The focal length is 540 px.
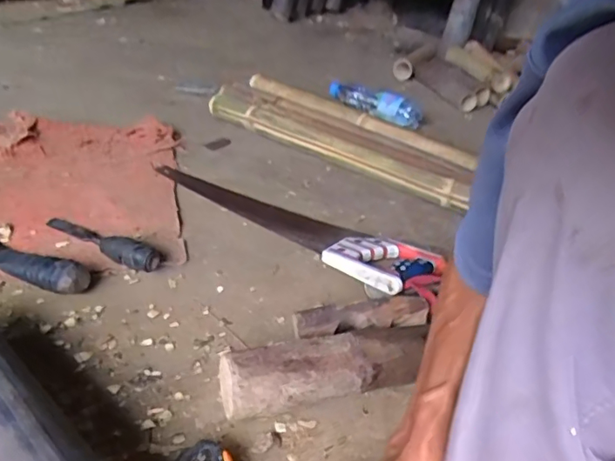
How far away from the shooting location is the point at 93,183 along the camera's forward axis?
0.871 m

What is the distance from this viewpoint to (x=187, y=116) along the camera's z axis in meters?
1.135

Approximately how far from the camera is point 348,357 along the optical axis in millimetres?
556

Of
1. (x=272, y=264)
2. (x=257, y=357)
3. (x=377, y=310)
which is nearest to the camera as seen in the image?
(x=257, y=357)

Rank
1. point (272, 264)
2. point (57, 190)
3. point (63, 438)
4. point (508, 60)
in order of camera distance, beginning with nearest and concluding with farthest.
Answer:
point (63, 438)
point (272, 264)
point (57, 190)
point (508, 60)

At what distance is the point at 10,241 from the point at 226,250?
29.5 cm

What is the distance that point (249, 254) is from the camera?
30.34 inches

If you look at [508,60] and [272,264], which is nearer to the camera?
[272,264]

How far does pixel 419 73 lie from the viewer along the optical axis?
4.396 feet

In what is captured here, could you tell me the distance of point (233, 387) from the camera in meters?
0.516

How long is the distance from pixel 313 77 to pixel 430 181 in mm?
612

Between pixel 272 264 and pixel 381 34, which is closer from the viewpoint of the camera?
pixel 272 264

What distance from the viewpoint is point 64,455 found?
0.415m

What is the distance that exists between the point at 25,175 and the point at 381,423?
682 millimetres

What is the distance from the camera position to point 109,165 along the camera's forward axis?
0.925 m

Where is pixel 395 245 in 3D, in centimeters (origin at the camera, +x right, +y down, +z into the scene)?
(12.9, 2.2, 78.1)

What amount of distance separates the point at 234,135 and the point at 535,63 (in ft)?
2.746

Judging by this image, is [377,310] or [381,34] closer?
[377,310]

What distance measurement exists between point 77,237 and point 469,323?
0.574 meters

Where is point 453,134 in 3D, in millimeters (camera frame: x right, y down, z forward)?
(321, -212, 1180)

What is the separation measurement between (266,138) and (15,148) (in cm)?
44.6

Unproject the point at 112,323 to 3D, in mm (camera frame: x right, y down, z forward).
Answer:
(-234, 111, 643)

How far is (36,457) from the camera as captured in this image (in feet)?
1.335
